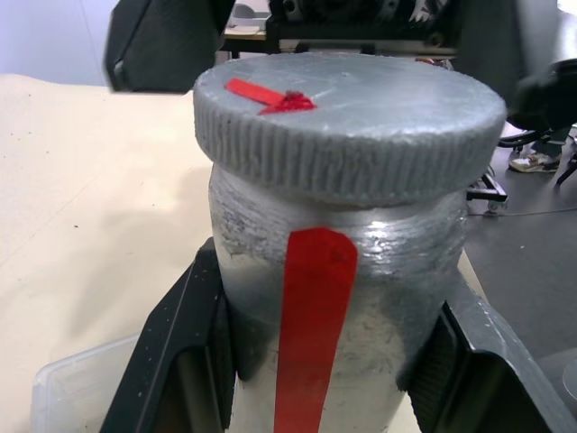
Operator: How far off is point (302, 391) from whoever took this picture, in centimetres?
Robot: 6 centimetres.
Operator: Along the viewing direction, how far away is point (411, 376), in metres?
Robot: 0.07 metres.
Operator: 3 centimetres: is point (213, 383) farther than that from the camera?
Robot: Yes.
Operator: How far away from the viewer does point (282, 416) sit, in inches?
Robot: 3 inches.
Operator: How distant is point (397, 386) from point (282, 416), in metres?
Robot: 0.02 metres.
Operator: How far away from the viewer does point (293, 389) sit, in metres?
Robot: 0.06 metres.
